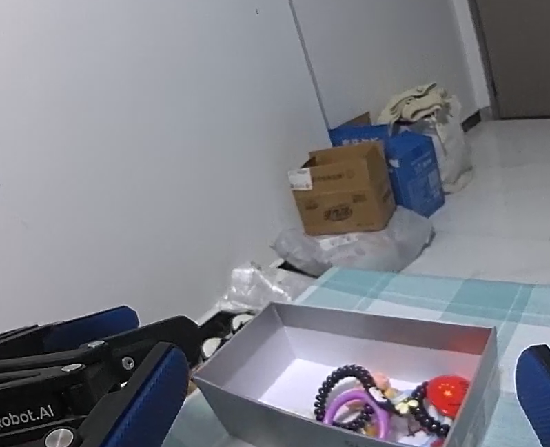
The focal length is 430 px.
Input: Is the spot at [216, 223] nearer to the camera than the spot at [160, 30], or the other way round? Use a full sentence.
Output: Between the spot at [160, 30] and the spot at [216, 223], the one closer to the camera is the spot at [160, 30].
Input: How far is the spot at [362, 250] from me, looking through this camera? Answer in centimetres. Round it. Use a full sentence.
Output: Measured from the camera, the spot at [362, 250] is 115 cm away.
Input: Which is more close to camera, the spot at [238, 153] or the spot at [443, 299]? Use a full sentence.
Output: From the camera's viewpoint, the closer of the spot at [238, 153] and the spot at [443, 299] is the spot at [443, 299].
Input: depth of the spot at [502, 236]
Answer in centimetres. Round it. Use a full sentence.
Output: From where the picture was taken, the spot at [502, 236] is about 117 cm away.
